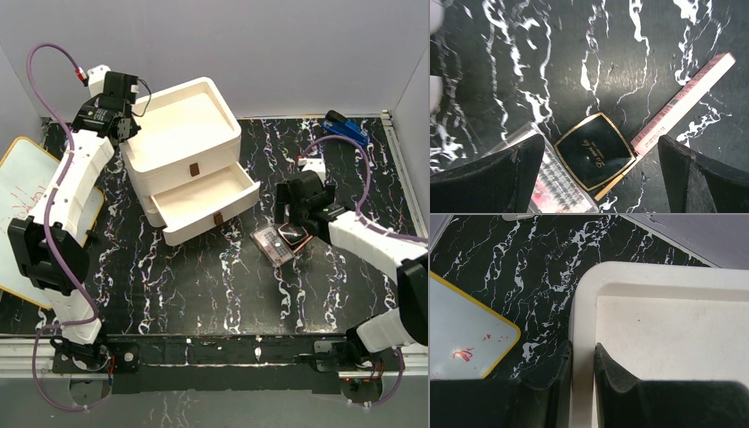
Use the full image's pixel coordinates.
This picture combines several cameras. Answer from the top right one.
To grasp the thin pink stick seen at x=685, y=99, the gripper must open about 0.8 inches.
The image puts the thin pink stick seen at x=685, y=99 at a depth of 7.8 inches.
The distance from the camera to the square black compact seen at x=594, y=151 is 7.8 inches.
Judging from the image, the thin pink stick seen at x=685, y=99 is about 5.2 inches long.
